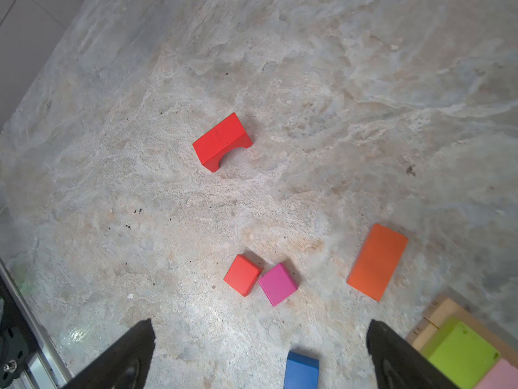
**how much the gripper must go left-right, up-down and front-back for touching the red notched wooden block at pixel <227, 136>? Tell me briefly.**
You'd move 31 mm to the left, 46 mm up and 189 mm forward.

**Where's the magenta cube at pixel <277, 282> relative to the claw, left or right? Tell me briefly.**
Right.

**how much to move the arm left or right and up or down so it lines up with the blue cube at pixel <303, 366>
Tell me briefly.**
Go 44 mm to the right and 126 mm down.

**Whether the red cube at pixel <244, 272> is to the gripper's right. Yes or no?**
no

**Is the magenta cube at pixel <277, 282> beyond where the jaws end up after a 50 mm advance along their pointing direction? Yes or no?**
yes

